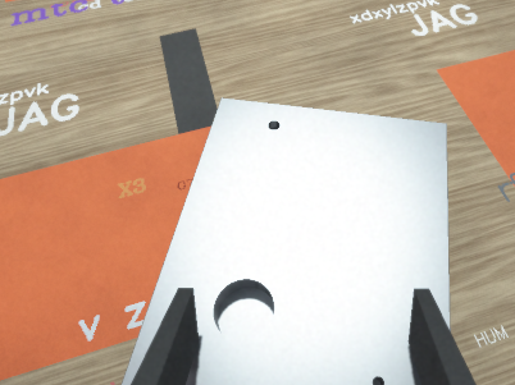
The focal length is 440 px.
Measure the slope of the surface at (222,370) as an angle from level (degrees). 0
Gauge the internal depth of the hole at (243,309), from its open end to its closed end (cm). 1.1
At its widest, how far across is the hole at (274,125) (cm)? 0.6
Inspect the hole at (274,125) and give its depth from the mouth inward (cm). 0.6
